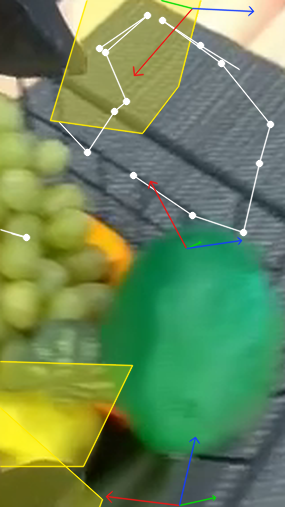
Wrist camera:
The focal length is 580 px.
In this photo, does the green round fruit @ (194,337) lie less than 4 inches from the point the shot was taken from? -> nope
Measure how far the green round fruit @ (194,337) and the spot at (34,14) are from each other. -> 5.4 inches
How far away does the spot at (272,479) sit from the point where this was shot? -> 11.7 inches
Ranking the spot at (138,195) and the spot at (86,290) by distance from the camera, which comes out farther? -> the spot at (138,195)
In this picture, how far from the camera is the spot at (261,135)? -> 15.3 inches
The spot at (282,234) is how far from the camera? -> 14.0 inches
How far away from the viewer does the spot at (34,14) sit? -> 3.1 inches
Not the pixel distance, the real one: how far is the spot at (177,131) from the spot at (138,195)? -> 2.2 inches
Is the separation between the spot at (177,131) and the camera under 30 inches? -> yep
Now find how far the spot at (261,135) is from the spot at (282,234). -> 3.0 inches
